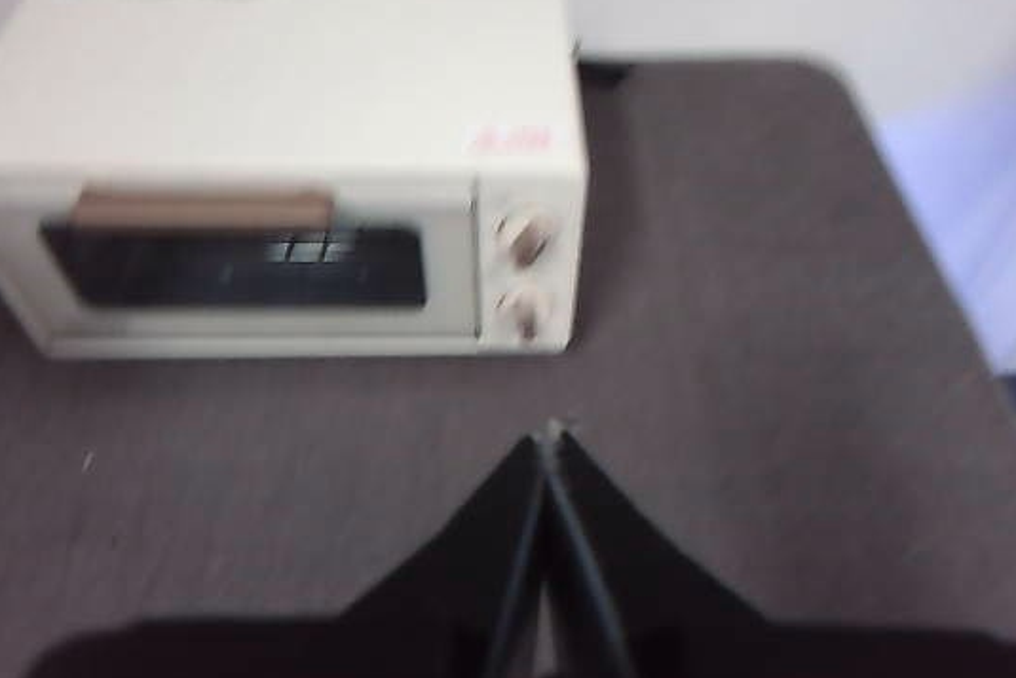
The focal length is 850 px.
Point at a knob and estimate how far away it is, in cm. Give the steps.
Pixel: (526, 230)
Edges: (508, 217), (542, 250)
Apparent size = sqrt((542 - 508)^2 + (250 - 217)^2) = 47 px
Physical size ≈ 2.9 cm
Distance from the camera = focal length * physical size / apparent size = 850 * 2.9 / 47 = 52.4 cm
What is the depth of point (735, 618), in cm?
8.1
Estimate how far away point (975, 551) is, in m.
0.575
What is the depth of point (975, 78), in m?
1.004
